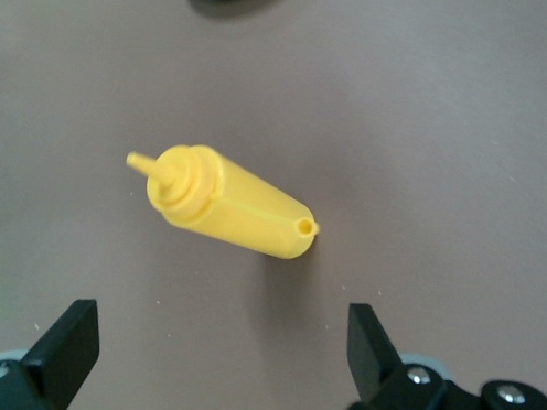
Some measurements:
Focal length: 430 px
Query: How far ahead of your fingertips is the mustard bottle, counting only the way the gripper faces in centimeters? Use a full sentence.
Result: The remaining forward travel before the fingers are even with the mustard bottle is 7 centimeters.
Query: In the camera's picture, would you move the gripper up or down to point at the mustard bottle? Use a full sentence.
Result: Seen from the hand camera, aiming at the mustard bottle calls for a shift up.
